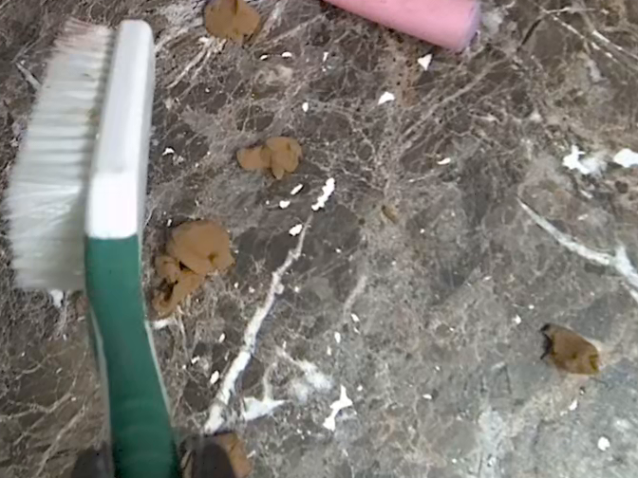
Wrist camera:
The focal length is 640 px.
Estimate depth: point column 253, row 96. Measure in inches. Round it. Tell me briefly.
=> Point column 253, row 96 sits 13 inches from the camera.
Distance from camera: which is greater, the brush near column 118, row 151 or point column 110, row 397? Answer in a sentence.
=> Between the brush near column 118, row 151 and point column 110, row 397, the one lying at greater depth is the brush near column 118, row 151.
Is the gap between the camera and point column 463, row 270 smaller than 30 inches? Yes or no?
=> Yes
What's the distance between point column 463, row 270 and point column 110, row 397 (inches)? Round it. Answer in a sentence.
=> As the crow flies, point column 463, row 270 to point column 110, row 397 is 10 inches.
